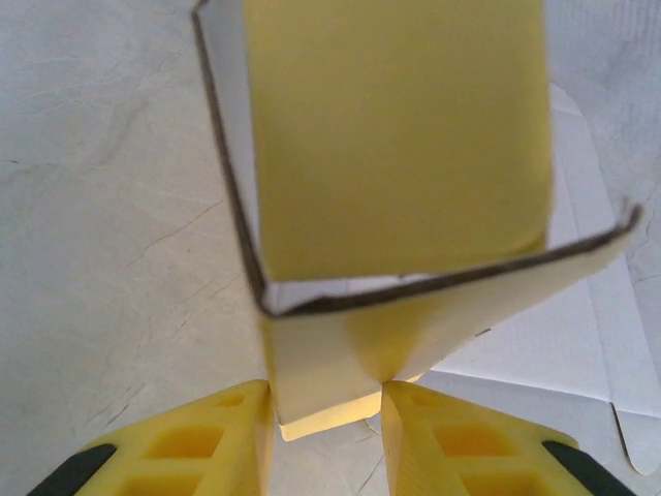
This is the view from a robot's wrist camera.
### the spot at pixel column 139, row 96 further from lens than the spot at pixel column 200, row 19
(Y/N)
N

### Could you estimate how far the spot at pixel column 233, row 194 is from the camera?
0.179 m

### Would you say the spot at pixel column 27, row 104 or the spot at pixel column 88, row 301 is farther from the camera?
The spot at pixel column 27, row 104

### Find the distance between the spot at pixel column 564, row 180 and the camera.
0.249 m

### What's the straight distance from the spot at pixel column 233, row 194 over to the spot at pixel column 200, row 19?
0.117 m

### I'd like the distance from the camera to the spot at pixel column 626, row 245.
0.230 m

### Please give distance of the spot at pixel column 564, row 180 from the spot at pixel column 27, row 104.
0.288 m

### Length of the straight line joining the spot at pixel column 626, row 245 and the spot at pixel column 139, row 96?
0.273 m

